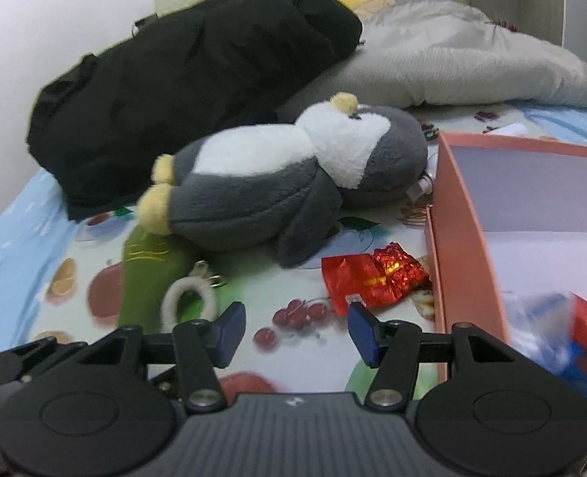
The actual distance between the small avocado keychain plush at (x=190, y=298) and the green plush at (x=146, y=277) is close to 0.048 meters.
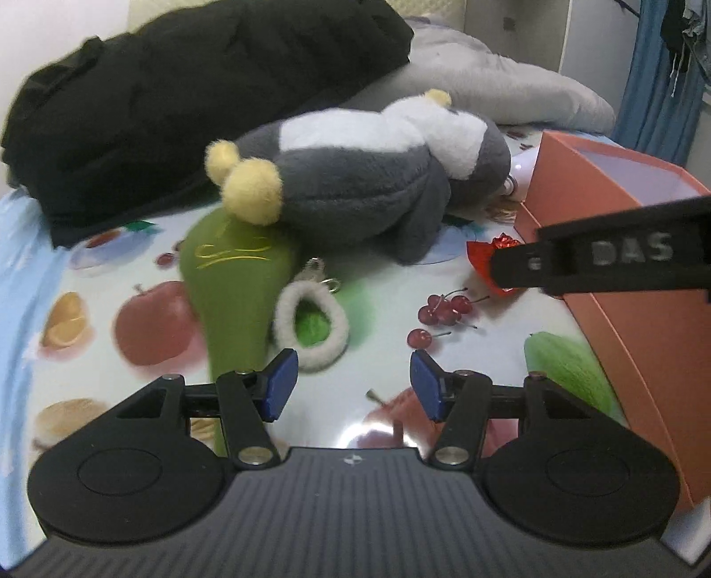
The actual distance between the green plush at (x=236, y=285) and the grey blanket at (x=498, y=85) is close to 0.567 meters.
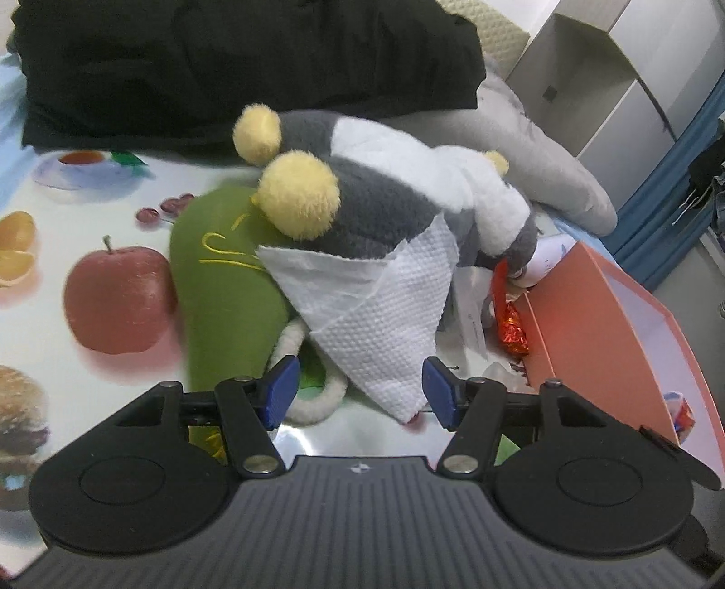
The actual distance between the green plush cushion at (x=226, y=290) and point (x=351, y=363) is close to 0.082 meters.
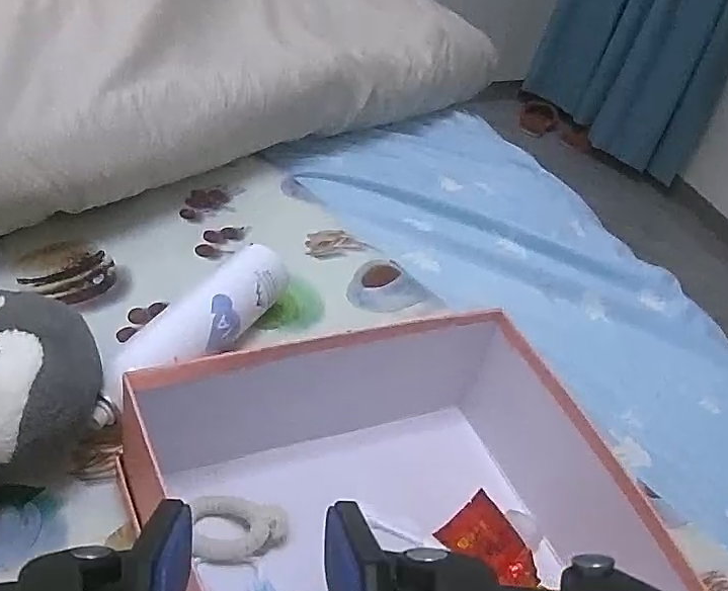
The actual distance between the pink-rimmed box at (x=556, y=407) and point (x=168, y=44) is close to 0.600 meters.
